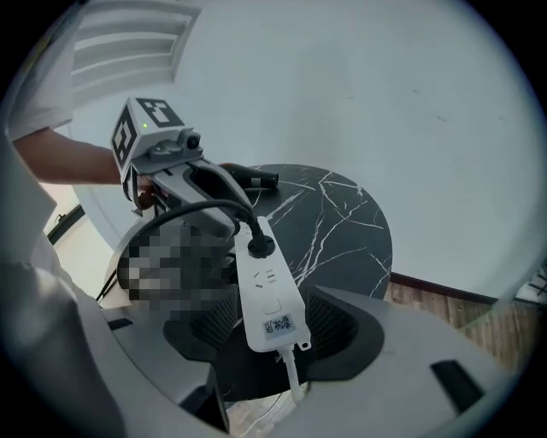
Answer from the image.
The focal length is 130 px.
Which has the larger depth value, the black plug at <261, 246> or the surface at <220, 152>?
surface at <220, 152>

